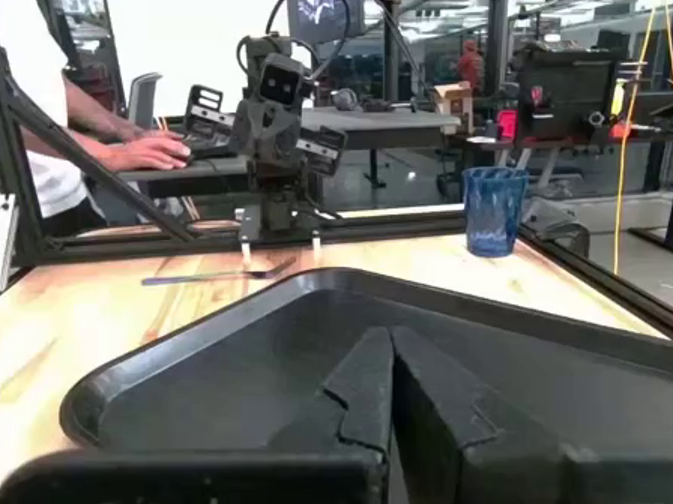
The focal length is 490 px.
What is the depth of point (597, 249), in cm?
303.6
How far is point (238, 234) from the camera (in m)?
0.770
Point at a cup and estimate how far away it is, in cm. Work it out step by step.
Position in the image: (496, 185)
Edges: (495, 167), (495, 257)
Apparent span = 257 - 167 = 90 px
True span ≈ 12.5 cm
Distance from the camera = focal length × true span / apparent span = 490 × 12.5 / 90 = 68.1 cm
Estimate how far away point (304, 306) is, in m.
0.552
